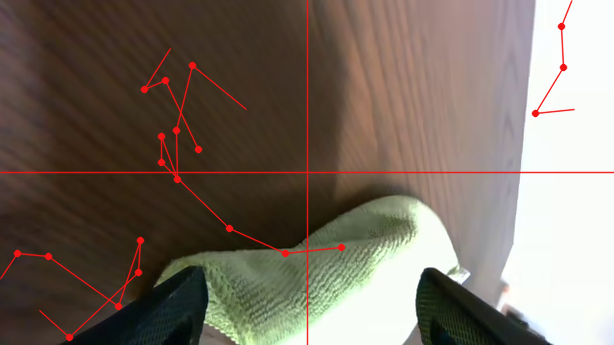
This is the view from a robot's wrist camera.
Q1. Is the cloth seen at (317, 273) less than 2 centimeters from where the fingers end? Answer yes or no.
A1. No.

